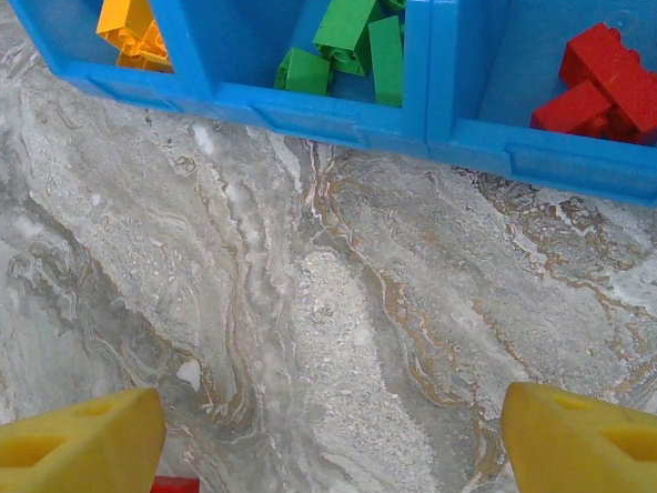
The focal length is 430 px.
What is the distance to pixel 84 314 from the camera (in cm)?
34.9

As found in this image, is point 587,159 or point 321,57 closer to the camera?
point 587,159

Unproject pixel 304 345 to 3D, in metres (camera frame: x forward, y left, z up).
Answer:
(0.280, 0.015, -0.064)

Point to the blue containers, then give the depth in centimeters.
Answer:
(305, 114), 25.3 centimeters

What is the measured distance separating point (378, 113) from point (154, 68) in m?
0.216

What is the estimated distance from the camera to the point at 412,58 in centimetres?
19.4

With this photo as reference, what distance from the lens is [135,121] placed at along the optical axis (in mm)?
375

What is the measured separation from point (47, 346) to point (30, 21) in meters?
0.250

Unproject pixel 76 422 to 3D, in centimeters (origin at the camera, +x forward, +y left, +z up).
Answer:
(7.4, 4.4, -3.0)

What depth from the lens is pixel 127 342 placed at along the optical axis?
1.078 ft

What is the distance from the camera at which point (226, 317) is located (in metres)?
0.304

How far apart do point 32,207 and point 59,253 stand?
0.064m

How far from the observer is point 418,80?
201 millimetres

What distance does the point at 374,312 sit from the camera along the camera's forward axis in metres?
0.269

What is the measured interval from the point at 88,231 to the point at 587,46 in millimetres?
380

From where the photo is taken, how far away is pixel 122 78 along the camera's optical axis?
0.309 m

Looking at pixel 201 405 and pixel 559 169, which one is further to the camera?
pixel 201 405

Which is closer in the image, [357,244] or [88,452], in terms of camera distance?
[88,452]
